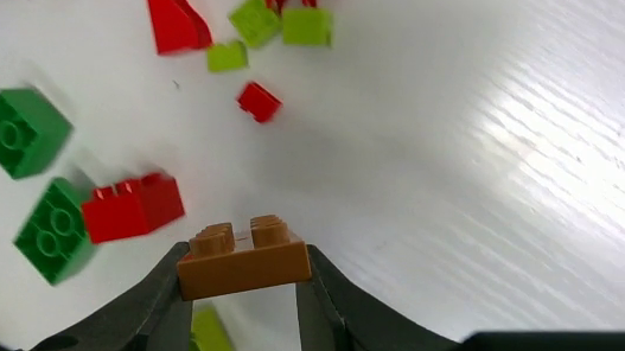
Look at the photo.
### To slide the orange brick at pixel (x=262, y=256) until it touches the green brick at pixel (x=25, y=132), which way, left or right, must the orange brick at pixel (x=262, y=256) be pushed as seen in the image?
left

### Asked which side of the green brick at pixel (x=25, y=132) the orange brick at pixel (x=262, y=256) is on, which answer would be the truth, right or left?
right

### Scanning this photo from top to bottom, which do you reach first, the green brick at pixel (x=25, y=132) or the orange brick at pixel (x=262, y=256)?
the green brick

